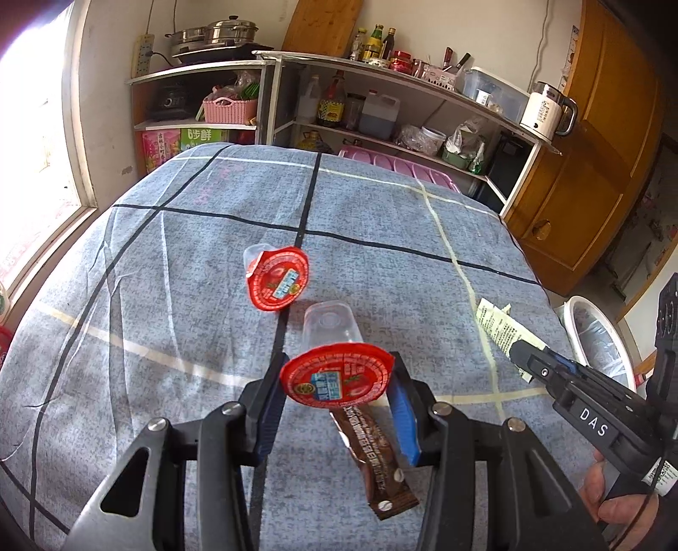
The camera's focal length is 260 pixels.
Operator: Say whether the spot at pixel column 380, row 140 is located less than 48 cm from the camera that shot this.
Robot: No
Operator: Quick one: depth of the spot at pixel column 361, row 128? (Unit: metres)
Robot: 1.032 m
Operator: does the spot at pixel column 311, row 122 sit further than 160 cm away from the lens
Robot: No
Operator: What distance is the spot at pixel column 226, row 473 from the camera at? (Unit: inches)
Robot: 1.9 in
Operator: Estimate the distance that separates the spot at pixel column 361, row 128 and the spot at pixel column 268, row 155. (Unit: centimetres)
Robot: 89.4 cm
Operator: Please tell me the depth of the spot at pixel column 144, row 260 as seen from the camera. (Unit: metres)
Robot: 0.181 m
